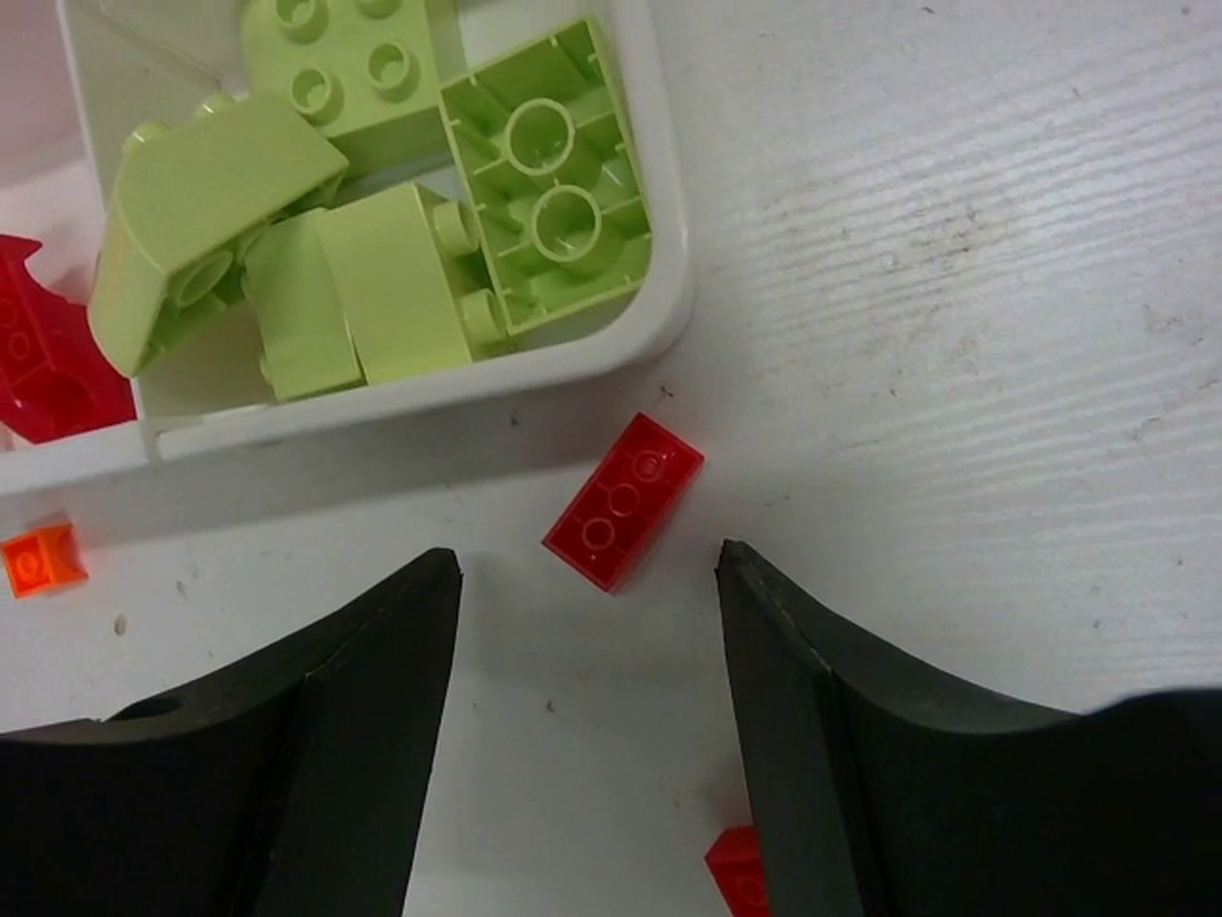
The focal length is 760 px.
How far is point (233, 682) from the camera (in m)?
0.082
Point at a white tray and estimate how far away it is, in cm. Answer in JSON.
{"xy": [146, 58], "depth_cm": 14.9}
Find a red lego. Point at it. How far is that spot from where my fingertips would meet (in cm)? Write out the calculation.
Where the fingertips would meet: pixel (588, 562), depth ≈ 14.9 cm
Red lego: pixel (625, 501), depth ≈ 14.4 cm
Ahead = object depth - fingertip depth = 14.4 - 14.9 = -0.5 cm
Right of the fingertips ≈ 0.7 cm
Down from the fingertips ≈ -1.2 cm
Straight-line distance = sqrt(ahead^2 + right^2 + down^2) = sqrt((-0.5)^2 + 0.7^2 + (-1.2)^2) = 1.5 cm
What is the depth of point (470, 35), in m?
0.152
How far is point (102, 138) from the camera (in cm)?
13.9
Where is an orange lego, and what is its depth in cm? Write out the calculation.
Pixel: (41, 558)
Opposite edges: (34, 530), (51, 587)
Apparent size = sqrt((51 - 34)^2 + (587 - 530)^2) = 59 px
True size ≈ 1.6 cm
Depth = focal length * true size / apparent size = 760 * 1.6 / 59 = 20.6 cm
